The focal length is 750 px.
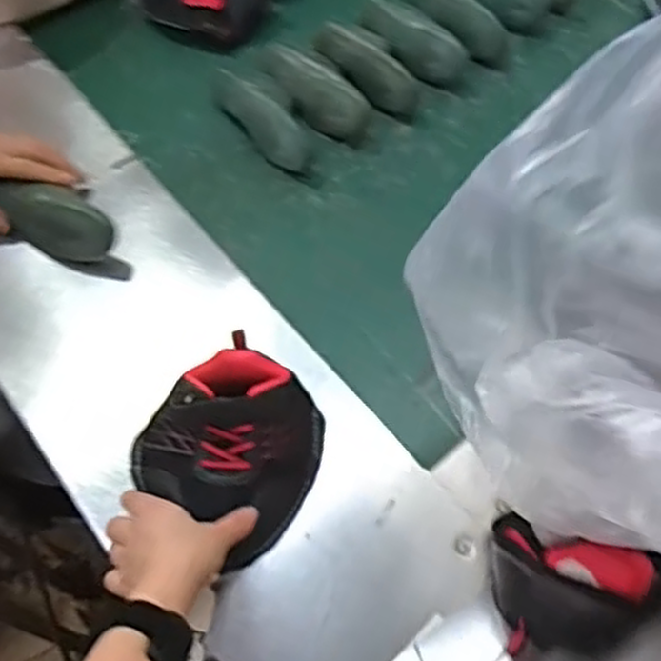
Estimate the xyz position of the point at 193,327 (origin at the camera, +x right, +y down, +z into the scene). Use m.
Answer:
(-0.140, -0.005, 0.789)

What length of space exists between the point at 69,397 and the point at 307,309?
0.799 ft

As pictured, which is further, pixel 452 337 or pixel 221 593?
pixel 221 593

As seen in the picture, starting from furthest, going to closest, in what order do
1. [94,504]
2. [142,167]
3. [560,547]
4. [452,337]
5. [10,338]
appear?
1. [142,167]
2. [10,338]
3. [94,504]
4. [560,547]
5. [452,337]

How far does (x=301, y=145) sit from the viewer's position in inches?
33.65

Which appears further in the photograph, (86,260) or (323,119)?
(323,119)

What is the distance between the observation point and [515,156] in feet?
1.305

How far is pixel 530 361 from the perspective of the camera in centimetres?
39.9

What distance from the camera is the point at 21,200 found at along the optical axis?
2.551 ft

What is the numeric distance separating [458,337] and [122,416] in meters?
0.388

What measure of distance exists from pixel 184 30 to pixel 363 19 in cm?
23.7

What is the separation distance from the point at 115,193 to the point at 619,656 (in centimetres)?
66.1

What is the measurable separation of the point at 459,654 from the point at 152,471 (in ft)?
0.926

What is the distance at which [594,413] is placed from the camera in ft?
1.221

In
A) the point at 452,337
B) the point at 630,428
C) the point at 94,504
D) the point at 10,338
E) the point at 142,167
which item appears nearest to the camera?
the point at 630,428

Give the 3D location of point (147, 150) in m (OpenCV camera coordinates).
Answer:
(-0.215, -0.212, 0.890)

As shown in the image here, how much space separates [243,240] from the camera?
827mm

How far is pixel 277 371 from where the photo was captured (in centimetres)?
65.7

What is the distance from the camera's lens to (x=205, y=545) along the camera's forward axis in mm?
547

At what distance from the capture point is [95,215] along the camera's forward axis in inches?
29.35

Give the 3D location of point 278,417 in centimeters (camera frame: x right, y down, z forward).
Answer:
(-4.3, 7.3, 65.4)

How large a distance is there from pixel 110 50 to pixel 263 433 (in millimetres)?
592

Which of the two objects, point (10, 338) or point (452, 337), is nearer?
point (452, 337)
